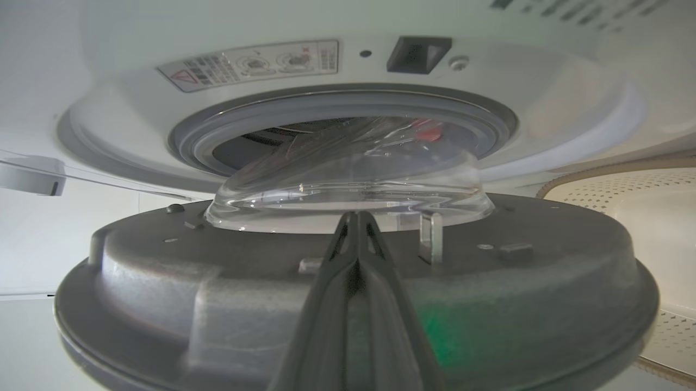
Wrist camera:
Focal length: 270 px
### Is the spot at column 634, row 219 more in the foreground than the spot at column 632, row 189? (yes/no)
no

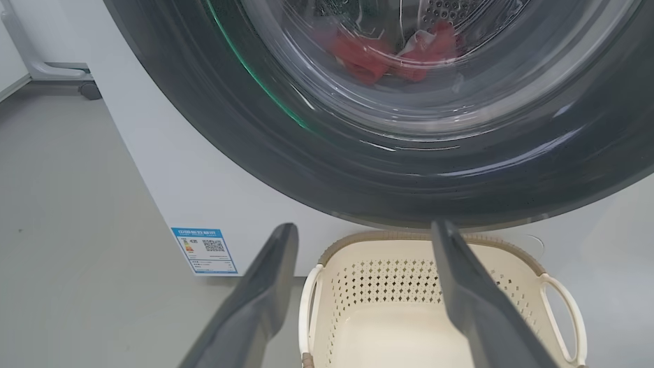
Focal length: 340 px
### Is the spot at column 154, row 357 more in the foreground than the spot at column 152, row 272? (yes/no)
yes

